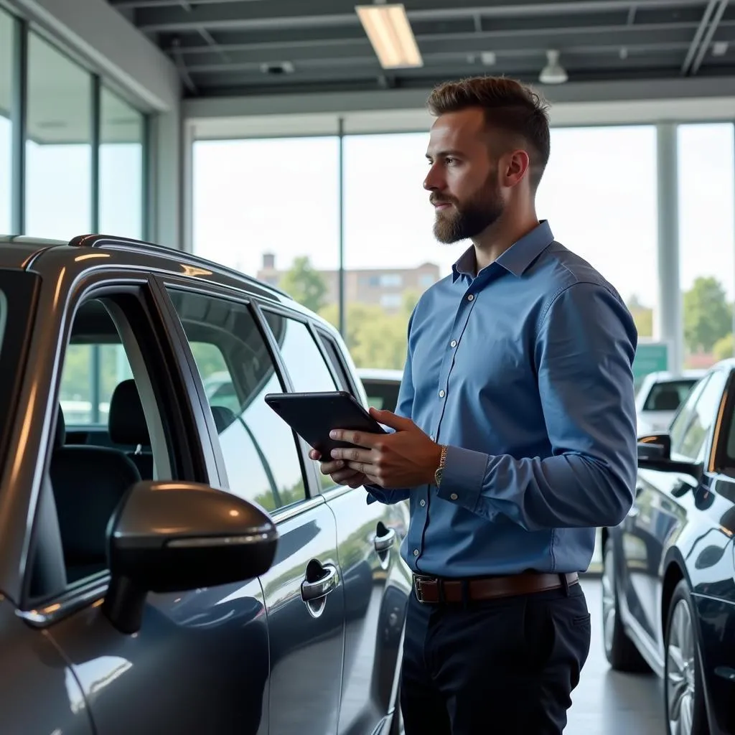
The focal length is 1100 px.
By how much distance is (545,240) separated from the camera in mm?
2055

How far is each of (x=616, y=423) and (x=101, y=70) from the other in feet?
27.7

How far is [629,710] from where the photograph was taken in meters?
4.80

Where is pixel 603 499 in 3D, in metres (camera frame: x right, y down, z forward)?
(0.38, 0.22, 1.79)

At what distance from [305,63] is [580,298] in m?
9.44

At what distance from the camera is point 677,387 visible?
788 centimetres

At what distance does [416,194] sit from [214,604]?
33.0 feet

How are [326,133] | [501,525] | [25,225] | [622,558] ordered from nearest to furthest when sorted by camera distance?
1. [501,525]
2. [622,558]
3. [25,225]
4. [326,133]

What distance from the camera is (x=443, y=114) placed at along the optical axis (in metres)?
2.11

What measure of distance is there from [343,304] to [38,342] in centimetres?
1019

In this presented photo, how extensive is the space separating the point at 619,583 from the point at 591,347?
3.46 metres

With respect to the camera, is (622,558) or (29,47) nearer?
(622,558)

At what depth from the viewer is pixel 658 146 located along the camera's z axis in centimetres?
1123

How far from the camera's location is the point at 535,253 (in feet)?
6.64

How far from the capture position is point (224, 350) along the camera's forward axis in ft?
8.10

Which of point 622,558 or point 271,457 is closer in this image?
point 271,457

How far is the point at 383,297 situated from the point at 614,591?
21.6 feet

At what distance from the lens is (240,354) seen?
245 centimetres

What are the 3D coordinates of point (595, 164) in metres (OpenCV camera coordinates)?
(2.32, -2.07, 11.22)

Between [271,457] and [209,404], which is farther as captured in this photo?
[271,457]

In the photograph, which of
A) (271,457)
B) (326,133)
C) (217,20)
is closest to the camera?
(271,457)

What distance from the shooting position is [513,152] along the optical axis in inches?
81.1

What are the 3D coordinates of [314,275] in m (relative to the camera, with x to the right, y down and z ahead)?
(-0.56, -0.97, 11.57)
